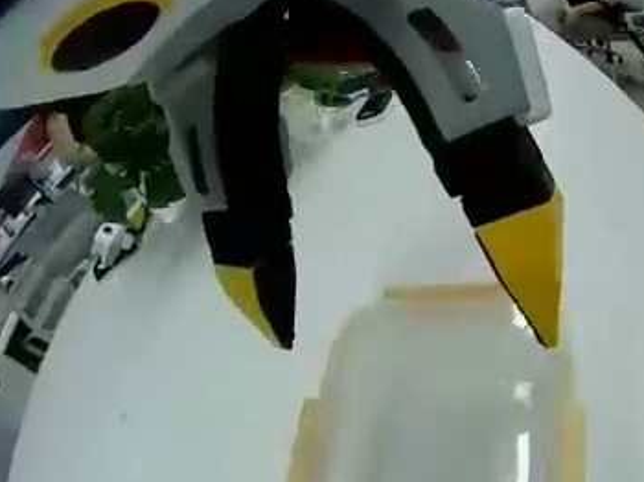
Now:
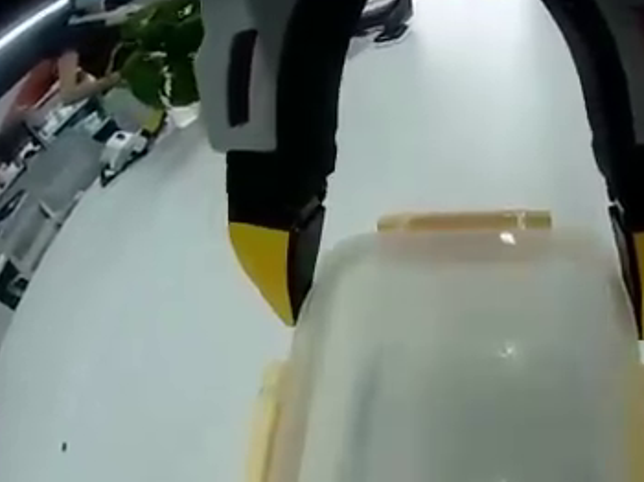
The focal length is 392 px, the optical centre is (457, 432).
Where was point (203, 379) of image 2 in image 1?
out of view
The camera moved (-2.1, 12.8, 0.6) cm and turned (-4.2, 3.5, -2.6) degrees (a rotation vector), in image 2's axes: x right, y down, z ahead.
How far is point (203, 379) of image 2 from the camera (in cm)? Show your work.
Same point in image 1: out of view, so can't triangulate
Estimated depth ≈ 20.7 cm
